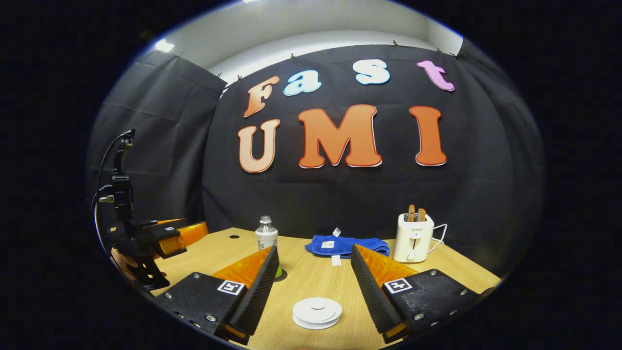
Distance from the spot at pixel (x=294, y=219) to the spot at pixel (x=394, y=236)? I need it in cm.
=> 45.5 cm
Distance from the spot at pixel (x=281, y=120) to the spot at pixel (x=307, y=224)? I need it in cm.
=> 60.2 cm
Distance from the spot at pixel (x=437, y=200) to the spot at pixel (x=250, y=118)? I need it in cm.
=> 108.8 cm
Is the spot at pixel (x=281, y=120) nearer to the point the photo was taken from than the spot at pixel (x=394, y=236)? (Y/N)
=> N
Give the depth of the spot at pixel (x=307, y=224) relative to the camera. I need it in cm.
=> 66.8 cm
